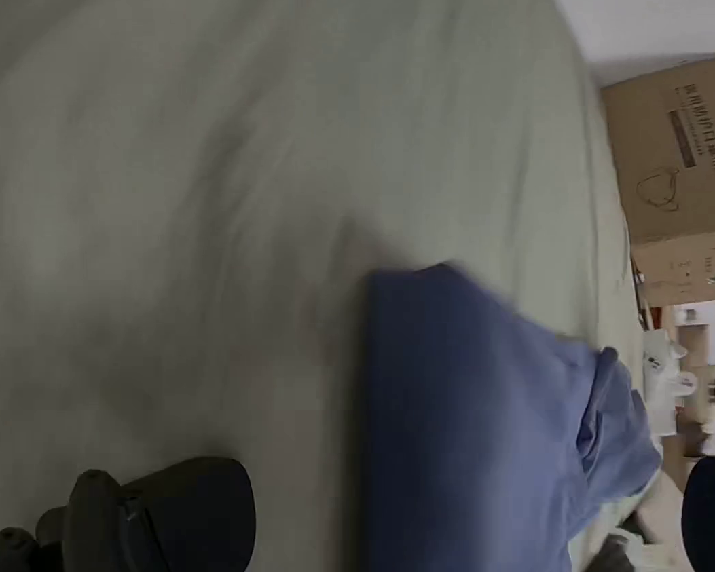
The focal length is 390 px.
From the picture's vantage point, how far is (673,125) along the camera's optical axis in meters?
0.746

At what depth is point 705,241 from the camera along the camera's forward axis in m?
0.633

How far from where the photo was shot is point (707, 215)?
62.8 cm

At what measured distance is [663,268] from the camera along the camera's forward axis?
2.603 ft

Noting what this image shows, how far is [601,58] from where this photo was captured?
850mm

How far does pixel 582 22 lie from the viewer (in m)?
0.765

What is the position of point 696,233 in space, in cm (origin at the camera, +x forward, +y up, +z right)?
(64.1, 12.5, 76.8)

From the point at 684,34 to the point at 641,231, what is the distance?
63.2cm

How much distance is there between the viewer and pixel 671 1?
0.576m

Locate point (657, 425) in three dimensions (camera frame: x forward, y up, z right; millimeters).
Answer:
(722, -369, 730)

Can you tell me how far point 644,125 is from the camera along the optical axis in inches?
32.09

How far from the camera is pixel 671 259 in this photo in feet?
2.447

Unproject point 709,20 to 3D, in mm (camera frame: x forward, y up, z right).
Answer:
(559, 758, 886)
